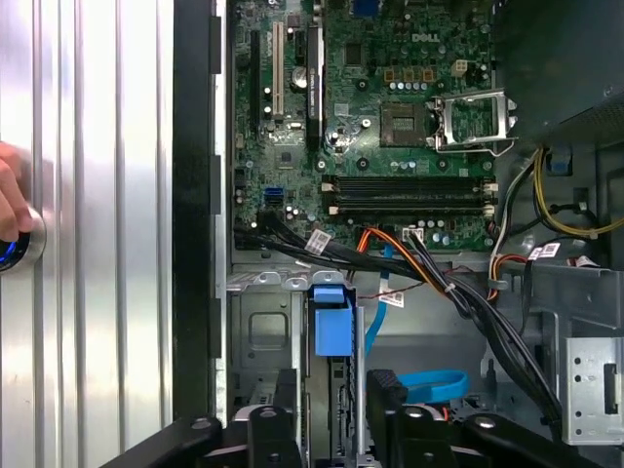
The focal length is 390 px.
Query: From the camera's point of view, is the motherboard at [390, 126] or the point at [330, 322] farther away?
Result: The motherboard
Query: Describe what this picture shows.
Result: A gripper reaches over an open Dell computer with a green circuit board, bundled cables and blue parts, beside a ridged silvery surface where part of a hand is visible.
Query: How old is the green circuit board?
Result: Can't tell from the photo.
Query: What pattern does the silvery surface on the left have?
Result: Long parallel ridges or grooves.
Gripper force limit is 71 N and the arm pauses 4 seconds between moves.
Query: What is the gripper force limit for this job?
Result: 71 N
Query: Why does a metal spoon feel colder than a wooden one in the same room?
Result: Metal conducts heat away from your hand faster than wood does.
